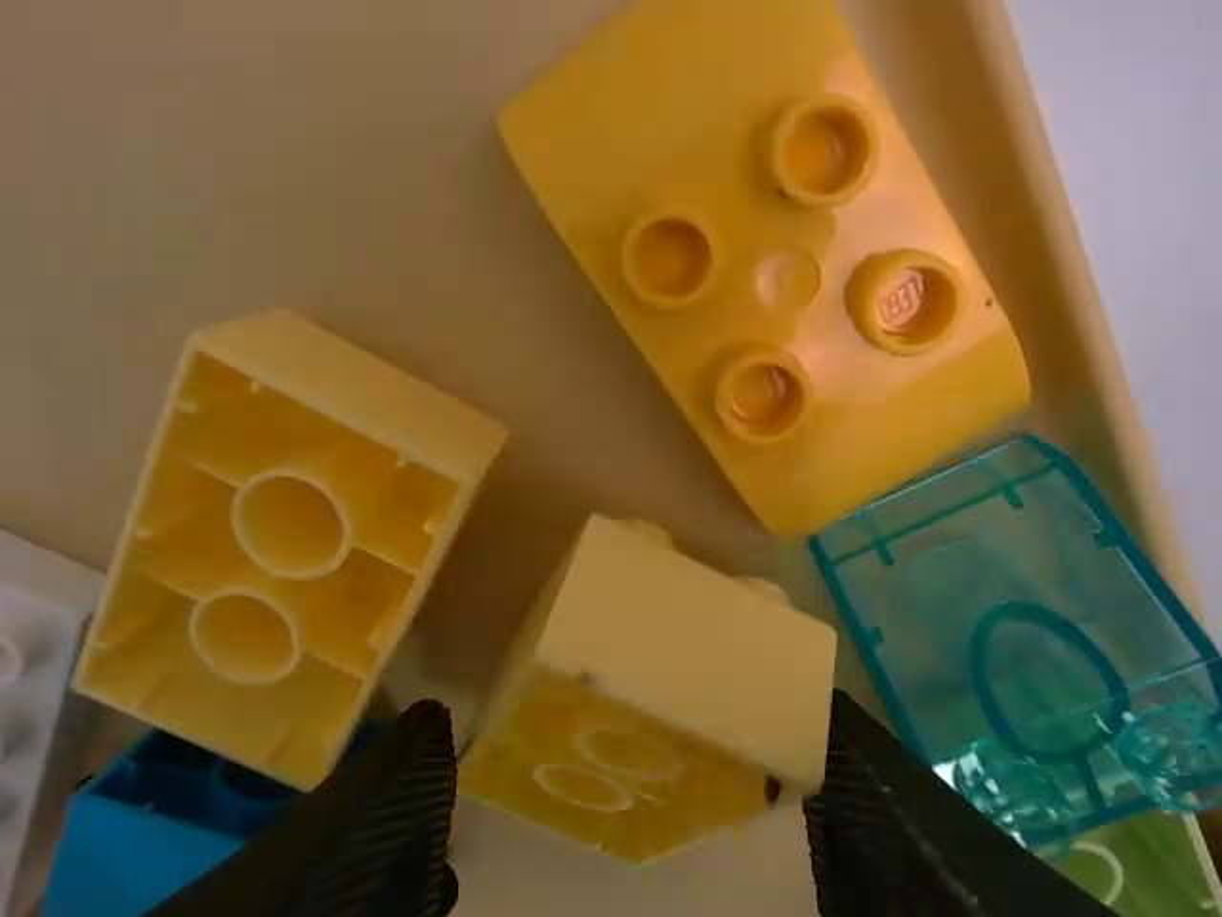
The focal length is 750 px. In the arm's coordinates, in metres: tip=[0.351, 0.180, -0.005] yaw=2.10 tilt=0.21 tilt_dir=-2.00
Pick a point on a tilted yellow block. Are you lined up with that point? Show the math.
Tilted yellow block: at (669, 652)
Spot straight below the gripper: (631, 736)
Offset right in the image: about 0.006 m
Offset up in the image: about 0.020 m
Image right, in the arm's axes = (cos(yaw), sin(yaw)) = (cos(2.10), sin(2.10)) = (-0.505, 0.863)
Image up, in the arm's axes = (-sin(yaw), cos(yaw)) = (-0.863, -0.505)
Move = offset right * image right + offset up * image up = 0.006 * (-0.505, 0.863) + 0.020 * (-0.863, -0.505) = (-0.020, -0.005) m
Goal = tip + move = (0.351, 0.180) + (-0.020, -0.005) = (0.331, 0.175) m
Distance to move = sqrt((-0.020)^2 + (-0.005)^2) = 0.021 m
Lined up (within 0.02 m)? 0.021 >= 0.02, so no
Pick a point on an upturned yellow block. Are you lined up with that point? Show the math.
Upturned yellow block: at (277, 537)
Spot straight below the gripper: (631, 736)
Offset right in the image: about -0.039 m
Offset up in the image: about 0.028 m
Image right, in the arm's axes = (cos(yaw), sin(yaw)) = (cos(2.10), sin(2.10)) = (-0.505, 0.863)
Image up, in the arm's axes = (-sin(yaw), cos(yaw)) = (-0.863, -0.505)
Move = offset right * image right + offset up * image up = -0.039 * (-0.505, 0.863) + 0.028 * (-0.863, -0.505) = (-0.004, -0.048) m
Goal = tip + move = (0.351, 0.180) + (-0.004, -0.048) = (0.347, 0.132) m
Distance to move = sqrt((-0.004)^2 + (-0.048)^2) = 0.048 m
Lined up (within 0.02 m)? 0.048 >= 0.02, so no
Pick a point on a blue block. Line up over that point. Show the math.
Blue block: at (144, 841)
Spot straight below the gripper: (631, 736)
Offset right in the image: about -0.055 m
Offset up in the image: about -0.007 m
Image right, in the arm's axes = (cos(yaw), sin(yaw)) = (cos(2.10), sin(2.10)) = (-0.505, 0.863)
Image up, in the arm's axes = (-sin(yaw), cos(yaw)) = (-0.863, -0.505)
Move = offset right * image right + offset up * image up = -0.055 * (-0.505, 0.863) + (-0.007) * (-0.863, -0.505) = (0.034, -0.044) m
Goal = tip + move = (0.351, 0.180) + (0.034, -0.044) = (0.385, 0.136) m
Distance to move = sqrt(0.034^2 + (-0.044)^2) = 0.056 m
Lined up before the move (within 0.02 m)? 0.056 >= 0.02, so no
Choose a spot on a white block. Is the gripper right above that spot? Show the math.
White block: at (39, 669)
Spot straight below the gripper: (631, 736)
Offset right in the image: about -0.084 m
Offset up in the image: about 0.003 m
Image right, in the arm's axes = (cos(yaw), sin(yaw)) = (cos(2.10), sin(2.10)) = (-0.505, 0.863)
Image up, in the arm's axes = (-sin(yaw), cos(yaw)) = (-0.863, -0.505)
Move = offset right * image right + offset up * image up = -0.084 * (-0.505, 0.863) + 0.003 * (-0.863, -0.505) = (0.040, -0.074) m
Goal = tip + move = (0.351, 0.180) + (0.040, -0.074) = (0.391, 0.106) m
Distance to move = sqrt(0.040^2 + (-0.074)^2) = 0.084 m
Lined up (within 0.02 m)? 0.084 >= 0.02, so no
